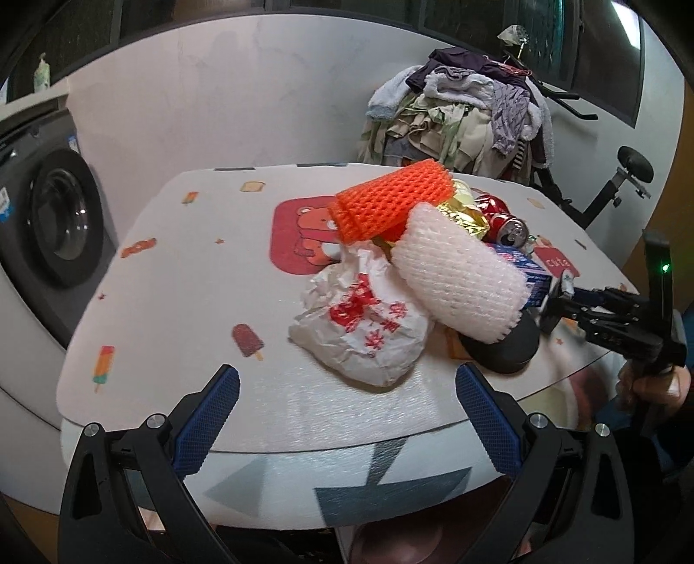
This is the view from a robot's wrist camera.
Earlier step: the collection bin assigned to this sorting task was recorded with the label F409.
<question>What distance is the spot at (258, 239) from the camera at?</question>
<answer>0.327 m.</answer>
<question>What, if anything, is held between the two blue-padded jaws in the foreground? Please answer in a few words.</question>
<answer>Nothing; the jaws are empty.</answer>
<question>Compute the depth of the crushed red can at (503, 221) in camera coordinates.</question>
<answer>0.304 m.</answer>
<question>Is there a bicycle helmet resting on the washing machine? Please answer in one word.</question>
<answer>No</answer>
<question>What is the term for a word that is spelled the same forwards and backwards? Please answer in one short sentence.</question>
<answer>Such a word is called a palindrome.</answer>
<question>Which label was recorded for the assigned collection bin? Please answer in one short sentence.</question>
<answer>The assigned collection bin was recorded with the label F409.</answer>
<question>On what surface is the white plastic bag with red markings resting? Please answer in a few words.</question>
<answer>A pale mat with printed pictures.</answer>
